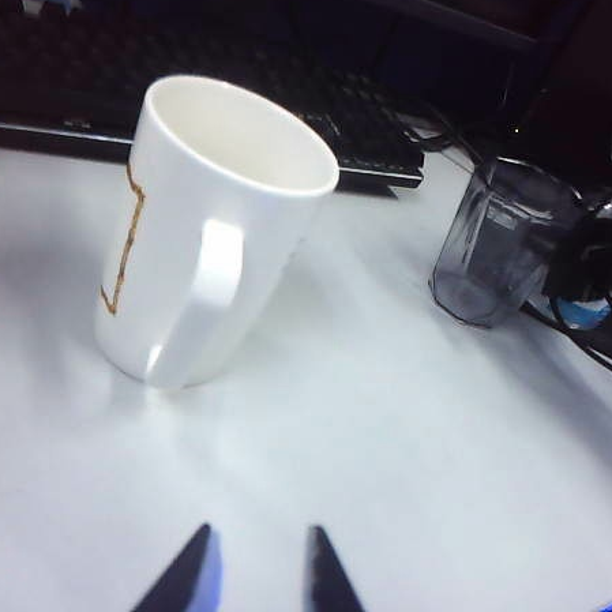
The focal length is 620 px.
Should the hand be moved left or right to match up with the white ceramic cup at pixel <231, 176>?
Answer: Left
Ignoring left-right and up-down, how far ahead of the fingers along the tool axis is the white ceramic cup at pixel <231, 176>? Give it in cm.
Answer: 14.6 centimeters
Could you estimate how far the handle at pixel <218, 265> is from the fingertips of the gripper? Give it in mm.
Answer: 136 millimeters
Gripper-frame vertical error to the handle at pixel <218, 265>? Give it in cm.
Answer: 2.1 centimeters down
